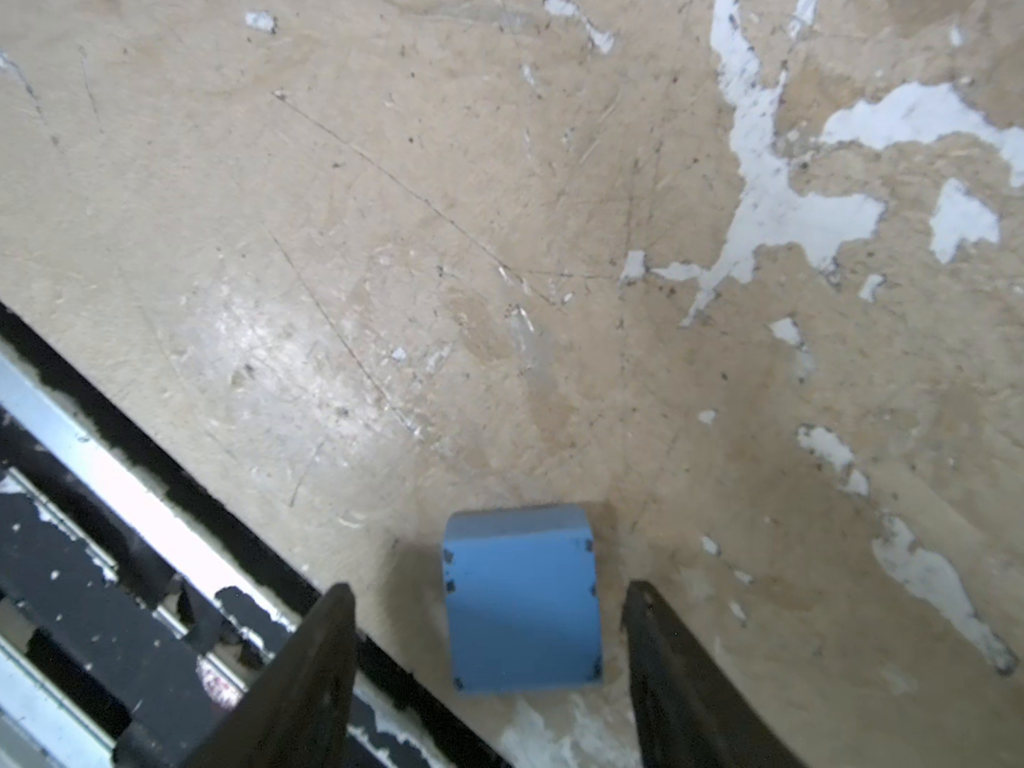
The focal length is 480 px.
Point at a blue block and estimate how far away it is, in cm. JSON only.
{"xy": [520, 574], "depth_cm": 9.5}
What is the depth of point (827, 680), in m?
0.108
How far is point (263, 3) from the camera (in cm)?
10.9
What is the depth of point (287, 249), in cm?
11.0
